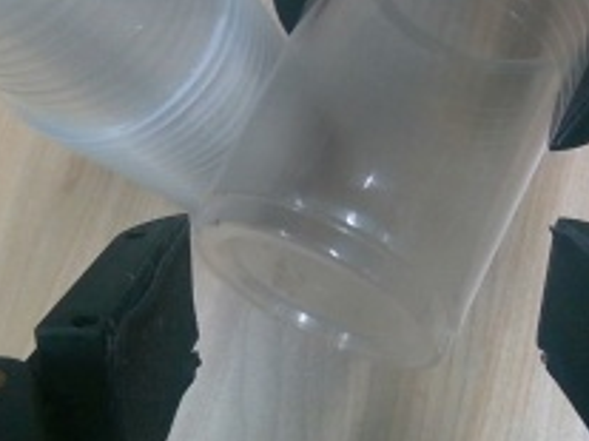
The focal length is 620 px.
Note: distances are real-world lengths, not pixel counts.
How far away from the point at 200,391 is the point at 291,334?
1.61 inches

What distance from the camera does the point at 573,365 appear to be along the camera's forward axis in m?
0.093

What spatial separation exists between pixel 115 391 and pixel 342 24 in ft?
0.237

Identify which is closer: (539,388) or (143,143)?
(143,143)

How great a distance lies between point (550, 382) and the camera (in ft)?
0.637

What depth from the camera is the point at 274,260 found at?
101mm

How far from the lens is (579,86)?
0.124 meters

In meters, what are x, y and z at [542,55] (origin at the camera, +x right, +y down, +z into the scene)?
(0.046, -0.030, 0.113)

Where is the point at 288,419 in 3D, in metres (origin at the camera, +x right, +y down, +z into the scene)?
(-0.002, 0.071, 0.217)

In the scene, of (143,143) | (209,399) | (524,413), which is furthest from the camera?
(209,399)

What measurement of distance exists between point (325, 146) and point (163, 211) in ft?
0.536

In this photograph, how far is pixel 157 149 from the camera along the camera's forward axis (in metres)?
0.164

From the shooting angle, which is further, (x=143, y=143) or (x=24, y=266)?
(x=24, y=266)

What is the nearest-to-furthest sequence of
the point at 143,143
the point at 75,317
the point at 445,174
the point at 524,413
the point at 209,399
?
1. the point at 75,317
2. the point at 445,174
3. the point at 143,143
4. the point at 524,413
5. the point at 209,399

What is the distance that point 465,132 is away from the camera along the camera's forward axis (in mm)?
104

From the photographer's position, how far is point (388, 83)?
103 millimetres

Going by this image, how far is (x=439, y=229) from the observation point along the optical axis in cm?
10.0

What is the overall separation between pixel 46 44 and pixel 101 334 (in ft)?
0.253

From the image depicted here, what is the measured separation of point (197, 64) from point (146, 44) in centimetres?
1.6

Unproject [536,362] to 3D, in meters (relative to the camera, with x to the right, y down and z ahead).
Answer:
(0.078, 0.046, 0.196)

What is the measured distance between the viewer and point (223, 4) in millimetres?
152

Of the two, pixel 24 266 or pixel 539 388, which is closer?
pixel 539 388

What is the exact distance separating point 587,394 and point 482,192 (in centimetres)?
3.7
